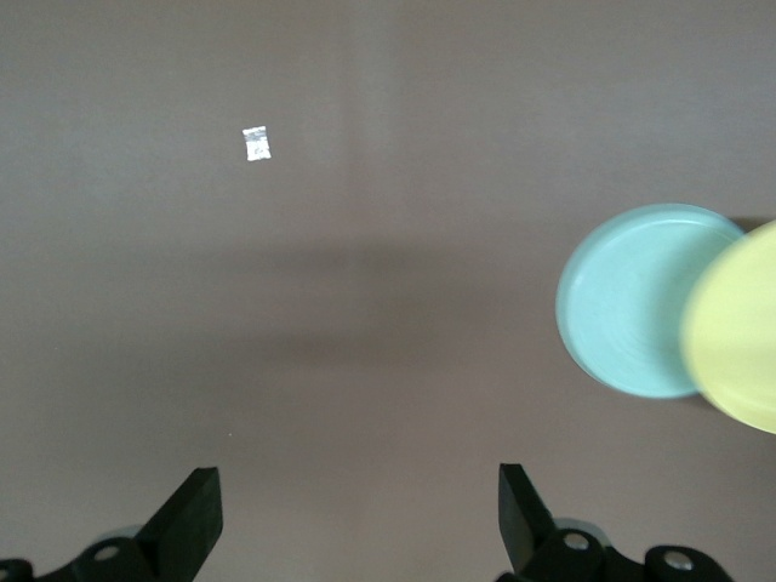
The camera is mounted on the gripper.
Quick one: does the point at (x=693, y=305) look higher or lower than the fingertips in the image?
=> higher
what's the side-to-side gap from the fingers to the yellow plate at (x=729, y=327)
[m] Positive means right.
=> 0.301
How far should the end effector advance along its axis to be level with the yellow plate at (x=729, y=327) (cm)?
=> 24.0
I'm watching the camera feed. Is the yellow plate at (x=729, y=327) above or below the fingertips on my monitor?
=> above
